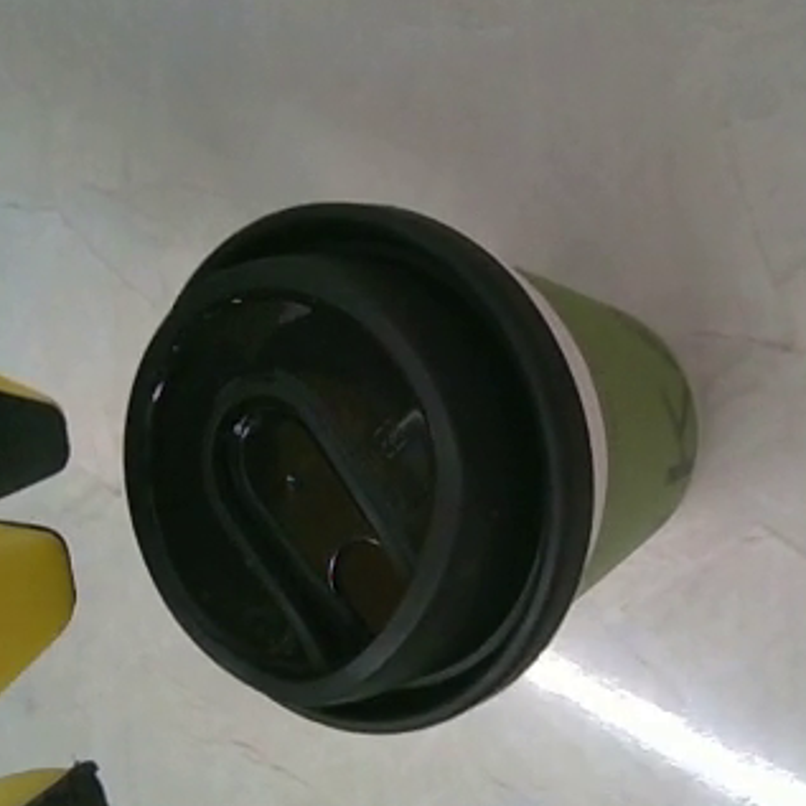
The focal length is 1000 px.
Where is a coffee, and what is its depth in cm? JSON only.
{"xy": [369, 476], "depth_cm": 15.1}
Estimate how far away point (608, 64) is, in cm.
26.1
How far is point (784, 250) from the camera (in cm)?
24.6
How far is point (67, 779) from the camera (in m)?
0.09
